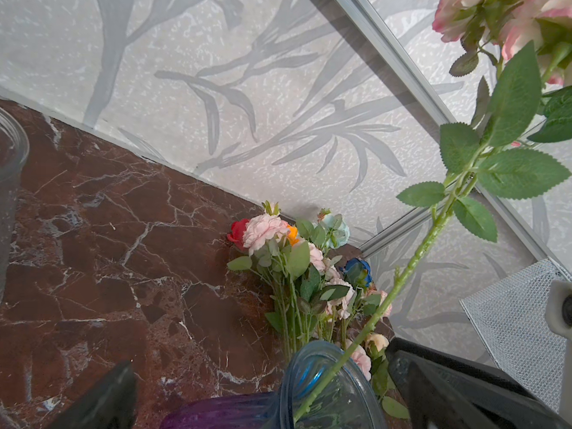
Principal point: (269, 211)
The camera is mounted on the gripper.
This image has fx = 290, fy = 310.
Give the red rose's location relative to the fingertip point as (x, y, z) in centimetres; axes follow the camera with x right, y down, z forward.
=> (-5.6, -2.6, 42.6)
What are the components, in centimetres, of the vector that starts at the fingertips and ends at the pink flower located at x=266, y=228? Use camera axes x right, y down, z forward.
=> (-0.4, -2.9, 38.1)
